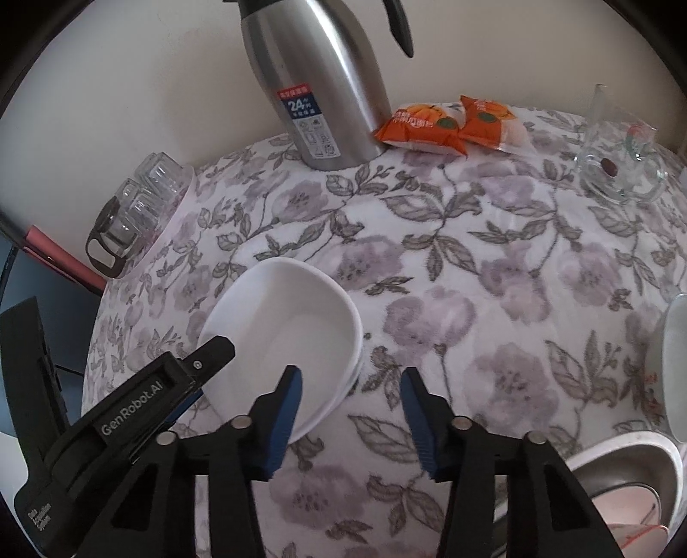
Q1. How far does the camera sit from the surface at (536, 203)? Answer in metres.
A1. 0.187 m

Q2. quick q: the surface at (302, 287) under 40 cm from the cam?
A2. Yes

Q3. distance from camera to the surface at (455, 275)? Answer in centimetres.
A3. 19.0 cm

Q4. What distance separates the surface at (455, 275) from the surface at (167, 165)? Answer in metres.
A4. 0.485 m

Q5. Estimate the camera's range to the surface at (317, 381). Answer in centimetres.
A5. 19.3 cm

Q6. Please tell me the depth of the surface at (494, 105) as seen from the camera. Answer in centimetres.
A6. 19.9 cm

